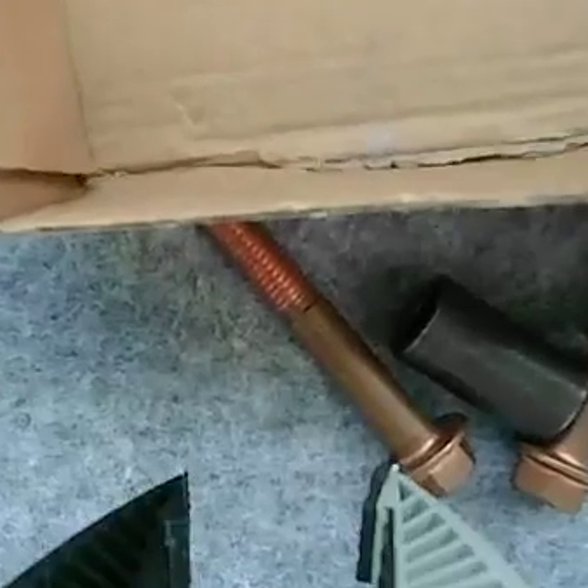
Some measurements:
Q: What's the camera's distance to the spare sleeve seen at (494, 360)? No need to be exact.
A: It's roughly 6 in from the lens.
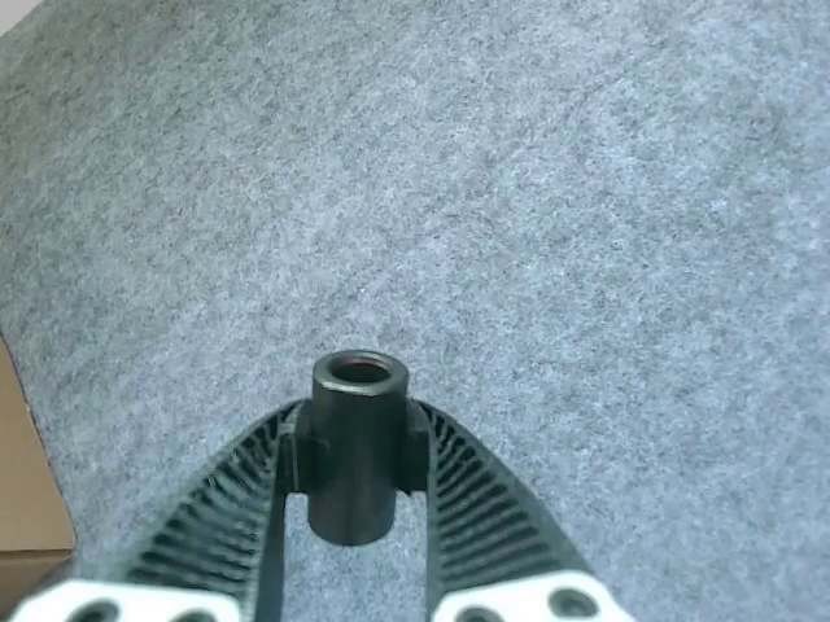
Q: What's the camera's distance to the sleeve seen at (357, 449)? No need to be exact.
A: It's roughly 4 in from the lens.
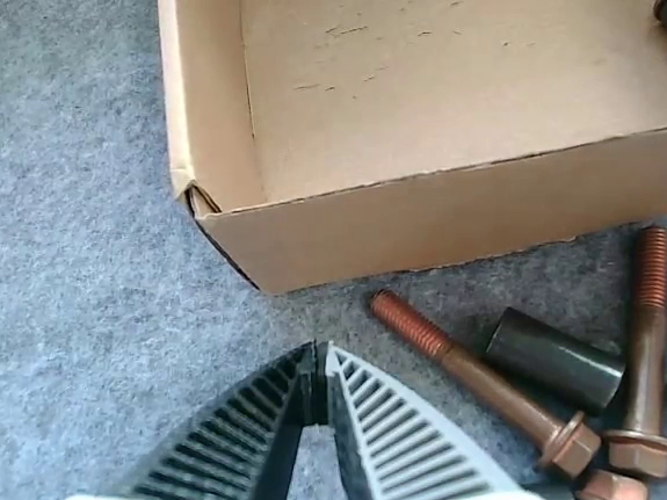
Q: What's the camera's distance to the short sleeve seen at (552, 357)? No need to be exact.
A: It's roughly 5 in from the lens.
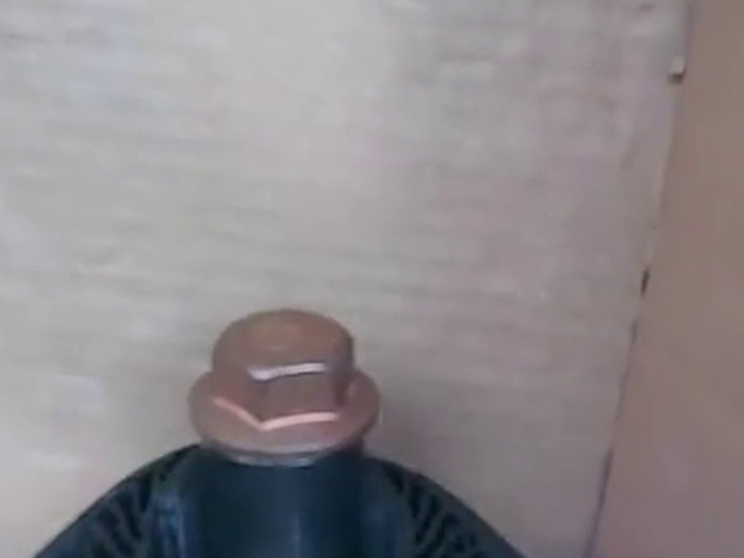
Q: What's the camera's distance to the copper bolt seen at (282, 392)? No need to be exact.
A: It's roughly 4 in from the lens.
